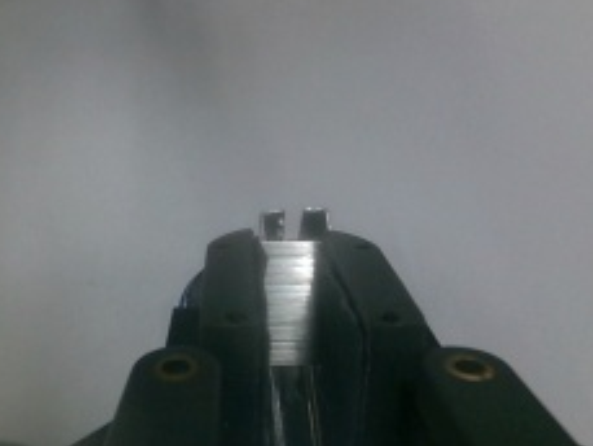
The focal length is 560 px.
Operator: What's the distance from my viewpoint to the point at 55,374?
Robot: Somewhere near 5.5 inches.
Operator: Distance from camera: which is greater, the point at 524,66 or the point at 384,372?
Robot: The point at 524,66, I'd say.
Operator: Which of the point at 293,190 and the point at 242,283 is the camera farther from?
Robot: I think the point at 293,190.
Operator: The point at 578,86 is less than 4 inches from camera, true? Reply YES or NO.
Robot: NO
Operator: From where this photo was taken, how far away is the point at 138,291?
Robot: 6.0 inches or so.
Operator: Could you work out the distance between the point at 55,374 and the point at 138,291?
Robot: roughly 1.2 inches
